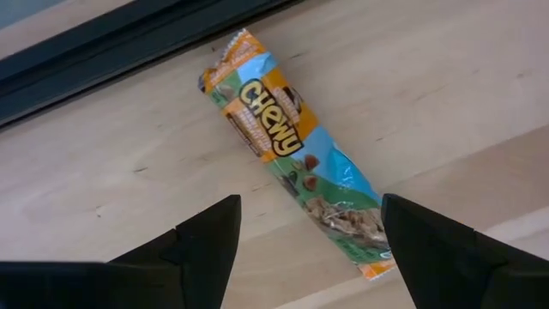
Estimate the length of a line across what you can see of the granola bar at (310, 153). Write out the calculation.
Physical size ≈ 3.0 cm
Edge pixels: (279, 180), (331, 136)
Size in the image = √((331 - 279)² + (180 - 136)²) = 68 px
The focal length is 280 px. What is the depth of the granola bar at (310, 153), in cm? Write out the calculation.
Distance = focal length × physical size / size in the image = 280 × 3.0 / 68 = 12.4 cm
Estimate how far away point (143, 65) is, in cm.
12.1
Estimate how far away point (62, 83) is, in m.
0.114
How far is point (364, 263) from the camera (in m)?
0.146
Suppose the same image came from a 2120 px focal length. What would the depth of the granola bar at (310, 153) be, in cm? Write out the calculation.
Distance = focal length × physical size / size in the image = 2120 × 3.0 / 68 = 93.5 cm
